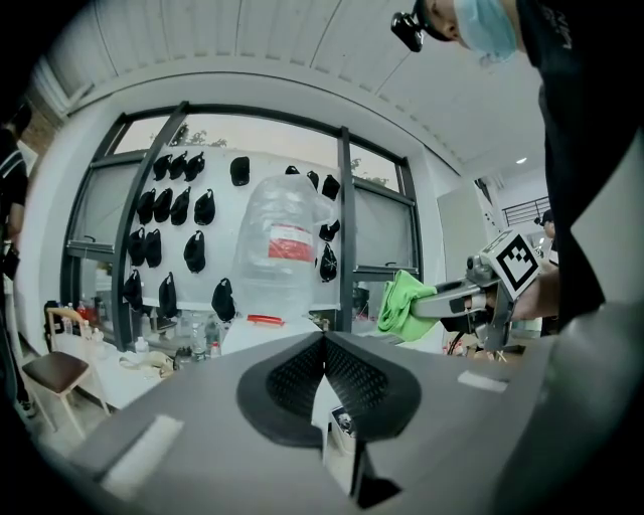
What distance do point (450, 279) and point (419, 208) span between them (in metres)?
0.865

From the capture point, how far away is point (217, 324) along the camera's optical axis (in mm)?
838

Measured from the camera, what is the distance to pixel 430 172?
1.420m

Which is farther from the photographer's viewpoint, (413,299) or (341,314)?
(341,314)

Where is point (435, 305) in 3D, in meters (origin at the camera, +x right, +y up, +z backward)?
(0.158, -0.068, -0.177)

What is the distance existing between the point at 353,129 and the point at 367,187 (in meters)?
0.797

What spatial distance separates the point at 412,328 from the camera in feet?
0.667

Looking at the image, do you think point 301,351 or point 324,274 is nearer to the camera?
point 301,351

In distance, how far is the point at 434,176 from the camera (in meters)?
1.441

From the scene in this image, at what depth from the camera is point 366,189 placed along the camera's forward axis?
133.3cm

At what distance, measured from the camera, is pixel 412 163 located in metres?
1.641

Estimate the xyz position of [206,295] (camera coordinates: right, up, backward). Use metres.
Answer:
(-0.747, -0.252, -0.833)

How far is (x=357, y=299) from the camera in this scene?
3.994 feet

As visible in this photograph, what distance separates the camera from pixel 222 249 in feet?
2.979

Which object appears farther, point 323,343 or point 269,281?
point 269,281

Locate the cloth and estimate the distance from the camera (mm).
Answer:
[400,305], 208 mm

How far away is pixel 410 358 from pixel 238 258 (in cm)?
44.3

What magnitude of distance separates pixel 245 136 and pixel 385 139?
1560mm
